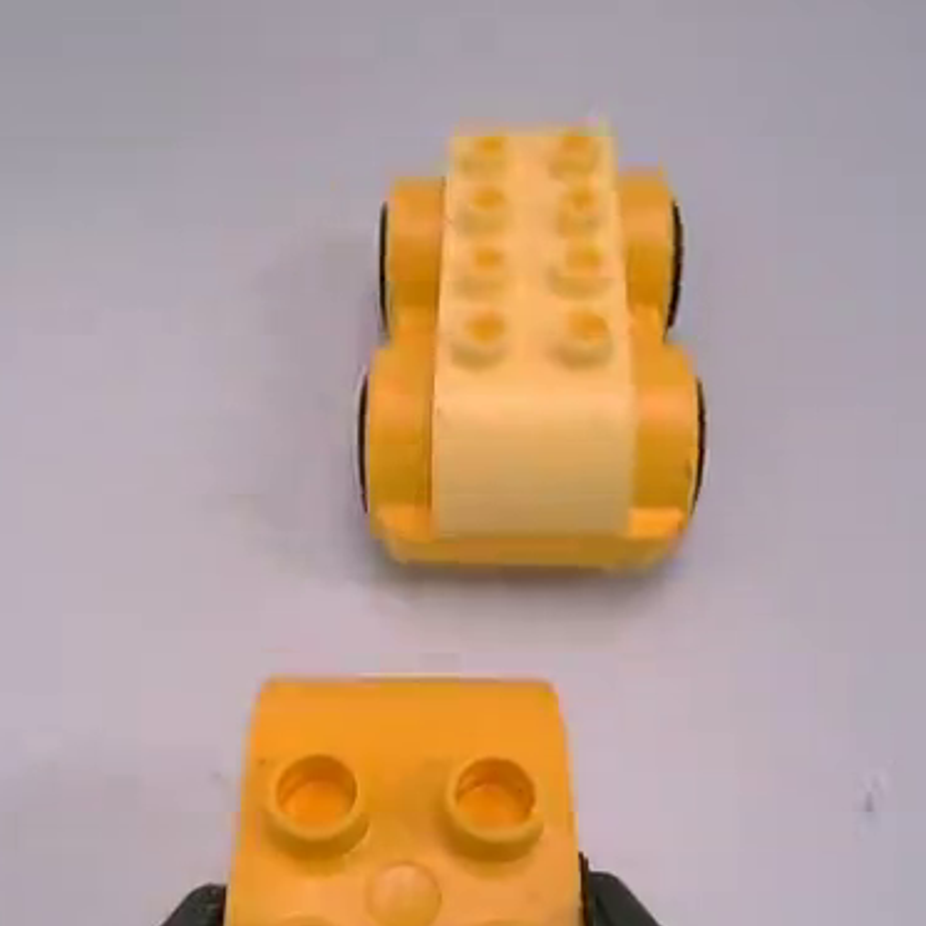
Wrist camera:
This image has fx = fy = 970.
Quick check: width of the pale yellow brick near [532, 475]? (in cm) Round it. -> Around 3cm, I'd say.
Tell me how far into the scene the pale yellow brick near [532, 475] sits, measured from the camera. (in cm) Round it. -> Looks like 15cm.
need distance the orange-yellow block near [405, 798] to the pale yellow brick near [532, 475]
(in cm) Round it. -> Around 8cm.
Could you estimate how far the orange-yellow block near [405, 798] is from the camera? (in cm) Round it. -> Around 9cm.
